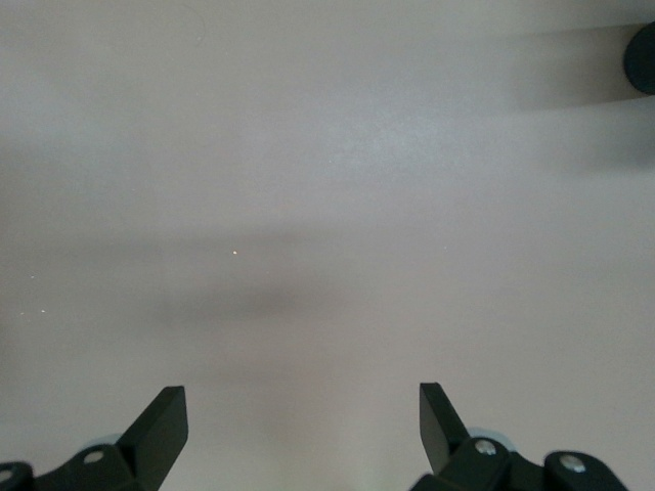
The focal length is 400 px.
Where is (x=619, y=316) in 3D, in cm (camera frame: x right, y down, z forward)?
(44.1, 10.6, 59.7)

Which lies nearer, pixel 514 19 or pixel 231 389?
pixel 514 19

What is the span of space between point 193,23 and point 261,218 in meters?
0.28

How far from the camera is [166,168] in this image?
1.869ft

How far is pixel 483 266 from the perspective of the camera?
58.7 centimetres

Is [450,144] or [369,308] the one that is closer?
[450,144]

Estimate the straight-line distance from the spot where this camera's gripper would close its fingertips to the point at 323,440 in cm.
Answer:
53.0

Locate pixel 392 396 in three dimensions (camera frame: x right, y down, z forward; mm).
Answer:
(98, 234, 619)

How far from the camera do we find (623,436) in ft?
2.05

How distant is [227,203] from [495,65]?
42.4 cm

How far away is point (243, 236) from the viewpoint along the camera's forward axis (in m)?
0.58

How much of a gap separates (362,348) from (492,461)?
0.52 metres

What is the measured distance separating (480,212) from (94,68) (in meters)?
0.58

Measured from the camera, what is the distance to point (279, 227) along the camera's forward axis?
1.907 ft

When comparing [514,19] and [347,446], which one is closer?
[514,19]

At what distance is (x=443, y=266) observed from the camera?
588mm

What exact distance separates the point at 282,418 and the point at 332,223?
0.32 meters

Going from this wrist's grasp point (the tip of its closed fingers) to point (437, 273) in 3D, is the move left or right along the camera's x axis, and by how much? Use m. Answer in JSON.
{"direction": "right", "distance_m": 0.171}

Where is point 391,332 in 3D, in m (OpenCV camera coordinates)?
(0.093, 0.131, 0.604)

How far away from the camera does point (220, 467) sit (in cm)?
64.0

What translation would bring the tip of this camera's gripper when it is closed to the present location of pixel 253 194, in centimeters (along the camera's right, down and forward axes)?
(-10.0, -13.6, 41.1)

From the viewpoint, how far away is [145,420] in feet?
0.40

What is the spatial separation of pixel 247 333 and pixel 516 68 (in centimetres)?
54.6

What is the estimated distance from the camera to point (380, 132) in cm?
56.0

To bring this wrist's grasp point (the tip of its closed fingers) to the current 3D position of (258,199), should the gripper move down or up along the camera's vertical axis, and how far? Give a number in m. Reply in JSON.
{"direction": "up", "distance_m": 0.128}
